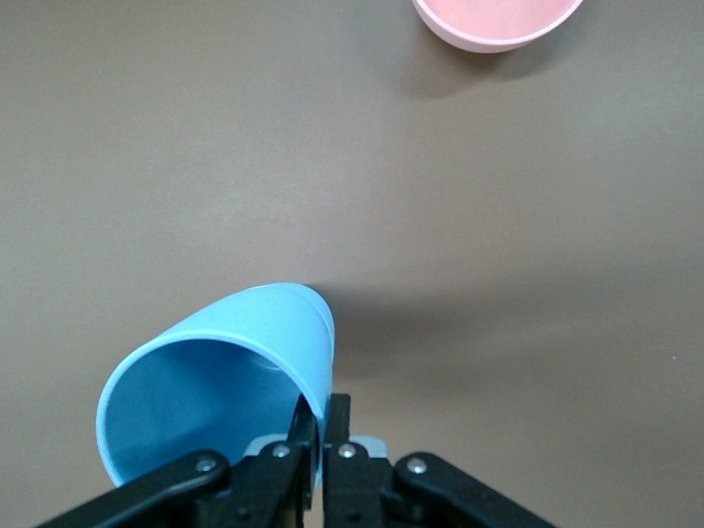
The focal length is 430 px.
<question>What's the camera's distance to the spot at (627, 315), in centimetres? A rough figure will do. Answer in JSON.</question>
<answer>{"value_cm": 36}</answer>
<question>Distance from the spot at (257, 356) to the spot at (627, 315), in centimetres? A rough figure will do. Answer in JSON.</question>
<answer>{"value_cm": 31}</answer>
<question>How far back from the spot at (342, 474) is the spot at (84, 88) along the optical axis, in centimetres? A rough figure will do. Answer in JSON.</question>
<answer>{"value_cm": 25}</answer>
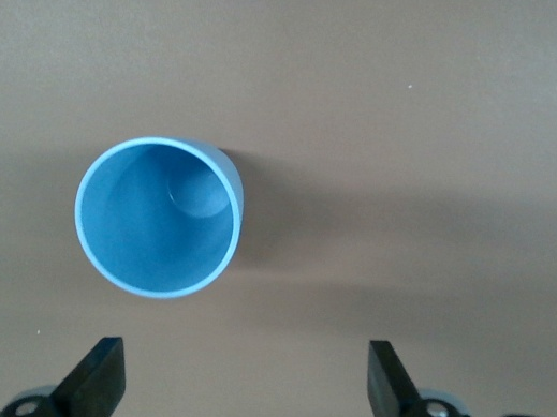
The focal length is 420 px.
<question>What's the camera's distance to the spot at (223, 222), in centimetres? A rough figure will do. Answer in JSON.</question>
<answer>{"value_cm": 29}</answer>
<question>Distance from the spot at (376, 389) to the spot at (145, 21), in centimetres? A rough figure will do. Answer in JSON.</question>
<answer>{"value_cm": 26}</answer>
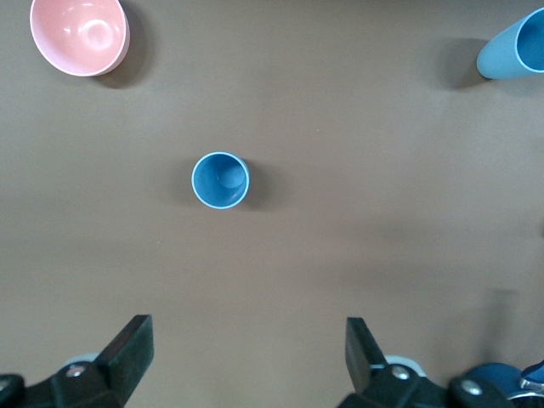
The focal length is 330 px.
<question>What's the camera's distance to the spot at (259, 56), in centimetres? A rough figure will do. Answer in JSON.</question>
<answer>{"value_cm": 52}</answer>
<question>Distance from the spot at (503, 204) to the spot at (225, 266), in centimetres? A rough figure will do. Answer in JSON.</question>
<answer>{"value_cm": 50}</answer>
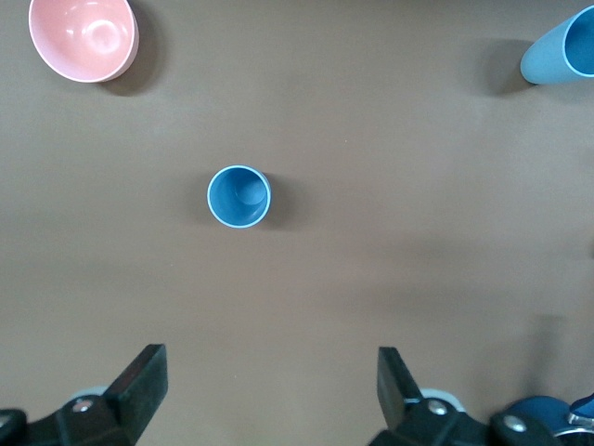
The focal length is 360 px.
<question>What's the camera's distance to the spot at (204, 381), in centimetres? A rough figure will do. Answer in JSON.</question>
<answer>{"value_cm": 62}</answer>
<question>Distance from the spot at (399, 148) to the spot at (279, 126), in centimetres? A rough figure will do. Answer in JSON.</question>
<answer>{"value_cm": 18}</answer>
